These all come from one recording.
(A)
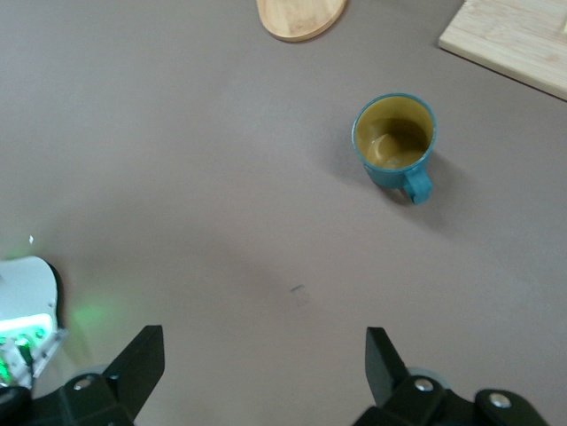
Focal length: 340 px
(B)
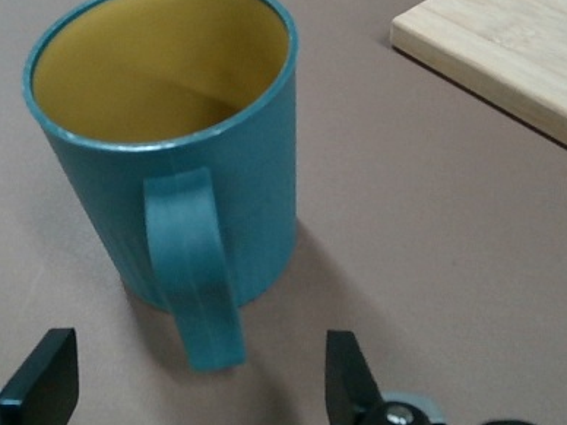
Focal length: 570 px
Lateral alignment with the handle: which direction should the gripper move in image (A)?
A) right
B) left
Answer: A)
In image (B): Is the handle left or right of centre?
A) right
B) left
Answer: B)
